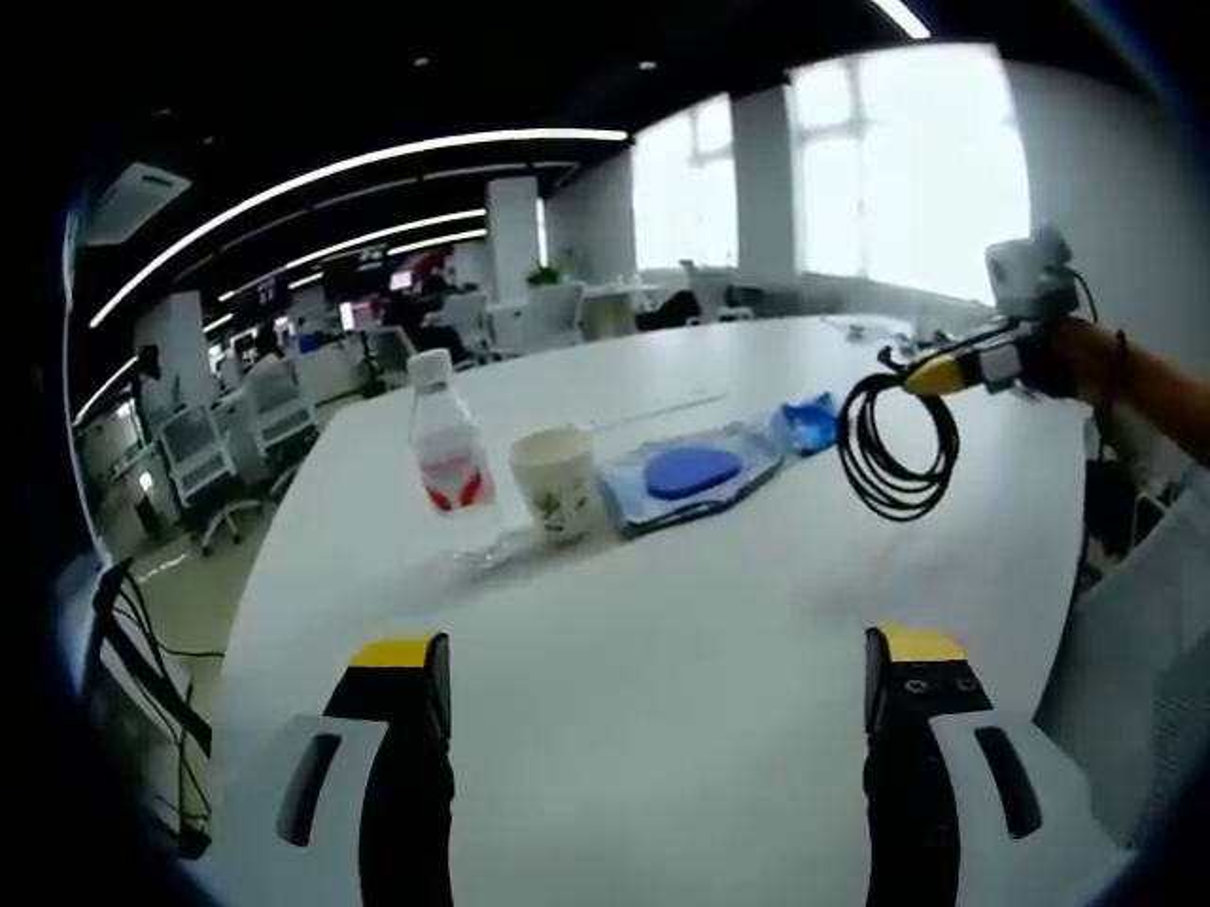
**Question:** open gripper how much for the paper cup in cm? Number only.
**Answer:** 6.0

**Question:** Work out how long the paper cup is. Answer in cm. Number only.
**Answer:** 9.8

**Question:** Estimate depth: the paper cup. Answer in cm. Number only.
**Answer:** 32.2

**Question:** How far does the camera sit from the blue disc in cm? Number only.
**Answer:** 40.5

